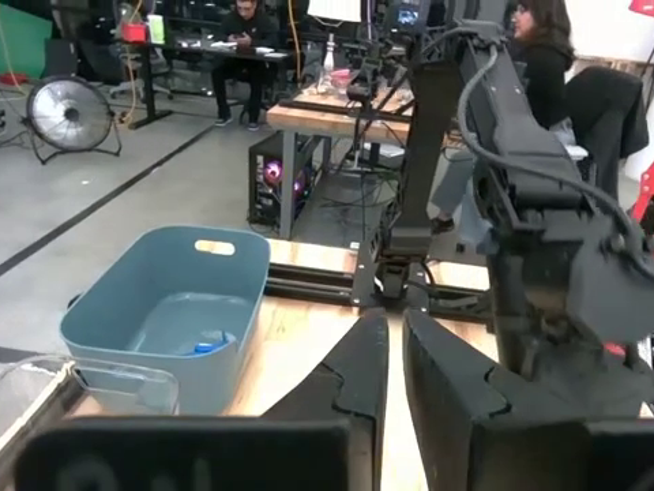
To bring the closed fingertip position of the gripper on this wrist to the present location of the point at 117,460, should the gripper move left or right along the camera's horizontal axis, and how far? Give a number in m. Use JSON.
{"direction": "left", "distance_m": 0.035}

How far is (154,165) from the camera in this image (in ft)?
11.386

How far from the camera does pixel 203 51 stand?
3.640 meters

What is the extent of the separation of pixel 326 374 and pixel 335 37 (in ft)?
8.281

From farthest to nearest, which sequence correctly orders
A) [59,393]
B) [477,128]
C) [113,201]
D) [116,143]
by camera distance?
[116,143]
[113,201]
[59,393]
[477,128]

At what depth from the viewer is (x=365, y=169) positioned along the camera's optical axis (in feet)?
9.717

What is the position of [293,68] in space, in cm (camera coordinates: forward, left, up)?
(374.2, 27.4, 148.5)

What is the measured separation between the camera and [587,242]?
0.255 metres

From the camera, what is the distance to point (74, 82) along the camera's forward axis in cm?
333.3

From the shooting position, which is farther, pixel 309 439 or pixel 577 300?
pixel 577 300

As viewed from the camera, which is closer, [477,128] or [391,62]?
[477,128]

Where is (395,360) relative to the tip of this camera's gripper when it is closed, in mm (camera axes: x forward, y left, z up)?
(509, -81, -143)

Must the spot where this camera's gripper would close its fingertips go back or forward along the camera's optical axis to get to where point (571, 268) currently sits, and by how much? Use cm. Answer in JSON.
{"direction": "forward", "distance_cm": 14.7}

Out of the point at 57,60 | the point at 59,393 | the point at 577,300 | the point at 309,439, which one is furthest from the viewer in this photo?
the point at 57,60

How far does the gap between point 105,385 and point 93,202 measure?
2705 mm

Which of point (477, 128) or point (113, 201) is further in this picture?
point (113, 201)

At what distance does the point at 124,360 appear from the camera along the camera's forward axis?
0.440m

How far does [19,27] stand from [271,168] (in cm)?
349.5

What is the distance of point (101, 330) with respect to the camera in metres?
0.543

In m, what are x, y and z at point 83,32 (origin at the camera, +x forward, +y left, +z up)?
(4.612, 2.451, 2.159)

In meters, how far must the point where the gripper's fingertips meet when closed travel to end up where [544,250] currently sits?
0.218

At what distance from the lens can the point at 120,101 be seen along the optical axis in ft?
14.928

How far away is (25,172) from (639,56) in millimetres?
5272

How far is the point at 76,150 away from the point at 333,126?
8.246 ft

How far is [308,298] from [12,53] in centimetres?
482.8

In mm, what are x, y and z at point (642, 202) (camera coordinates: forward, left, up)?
(503, -380, 52)

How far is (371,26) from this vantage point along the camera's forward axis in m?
2.140
